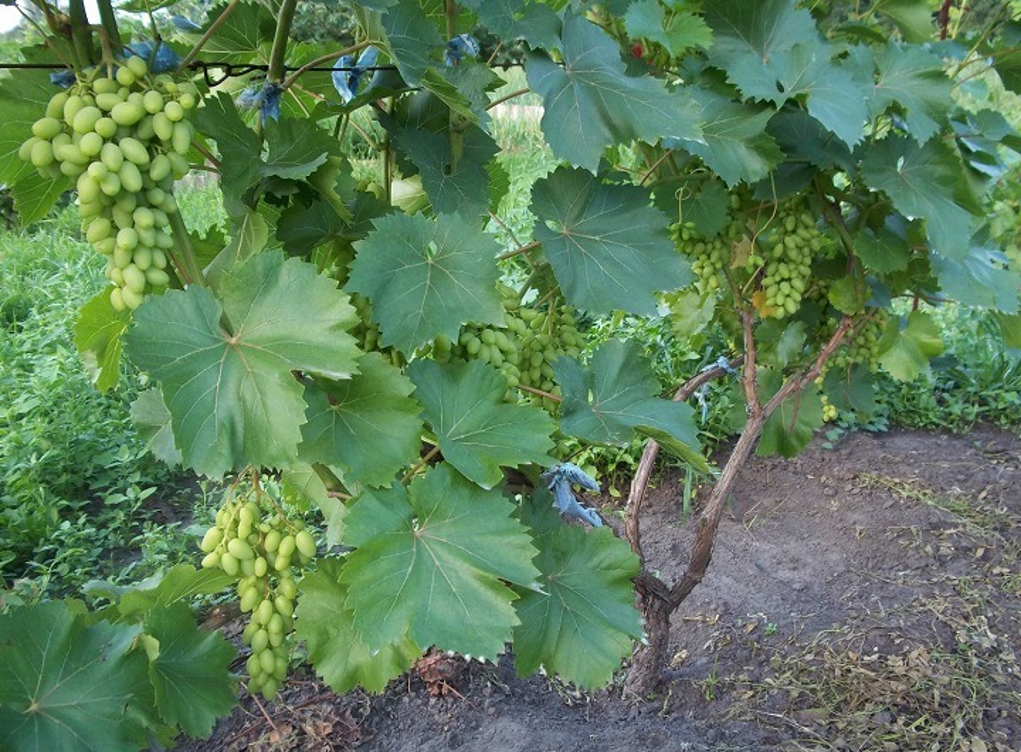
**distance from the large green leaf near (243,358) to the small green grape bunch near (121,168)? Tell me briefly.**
I'd say 173 millimetres.

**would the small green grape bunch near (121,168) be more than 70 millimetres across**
Yep

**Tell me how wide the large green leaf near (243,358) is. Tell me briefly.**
Looks like 171 millimetres.

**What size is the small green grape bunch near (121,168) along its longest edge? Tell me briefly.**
It comes to about 177 millimetres.

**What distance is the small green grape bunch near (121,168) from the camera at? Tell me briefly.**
It's about 1011 millimetres away.

